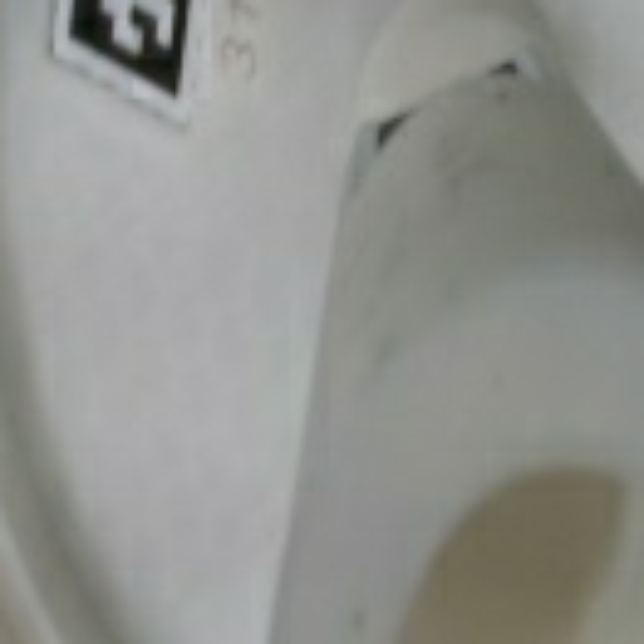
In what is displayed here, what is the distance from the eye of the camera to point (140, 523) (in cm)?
16.8

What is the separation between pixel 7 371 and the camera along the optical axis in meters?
0.16

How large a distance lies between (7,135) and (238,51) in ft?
0.15

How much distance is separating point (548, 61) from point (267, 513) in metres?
0.08

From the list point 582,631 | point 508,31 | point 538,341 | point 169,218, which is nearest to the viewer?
point 538,341

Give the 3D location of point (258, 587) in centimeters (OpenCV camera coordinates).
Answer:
(-1.3, 3.2, 16.8)

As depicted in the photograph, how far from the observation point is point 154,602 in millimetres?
171

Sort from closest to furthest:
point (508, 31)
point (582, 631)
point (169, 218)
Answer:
point (582, 631) → point (508, 31) → point (169, 218)

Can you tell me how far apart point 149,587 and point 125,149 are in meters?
0.05

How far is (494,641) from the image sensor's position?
7.3 cm

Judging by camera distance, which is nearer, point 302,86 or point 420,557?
point 420,557

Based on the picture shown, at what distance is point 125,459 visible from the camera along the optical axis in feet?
0.54

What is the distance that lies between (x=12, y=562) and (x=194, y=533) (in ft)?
0.11

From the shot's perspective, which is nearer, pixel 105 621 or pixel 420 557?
pixel 420 557

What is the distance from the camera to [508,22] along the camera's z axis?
134 millimetres

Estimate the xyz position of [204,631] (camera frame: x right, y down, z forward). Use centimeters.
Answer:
(-2.5, 3.8, 17.2)

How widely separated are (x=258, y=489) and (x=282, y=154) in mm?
41

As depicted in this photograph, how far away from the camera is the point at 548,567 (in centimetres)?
7.4

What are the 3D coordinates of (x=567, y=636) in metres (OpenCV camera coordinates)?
(0.023, 0.017, 0.072)

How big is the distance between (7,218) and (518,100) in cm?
11.4

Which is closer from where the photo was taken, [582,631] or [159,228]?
[582,631]

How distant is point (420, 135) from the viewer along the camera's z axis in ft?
0.26

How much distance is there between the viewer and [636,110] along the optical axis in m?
0.14
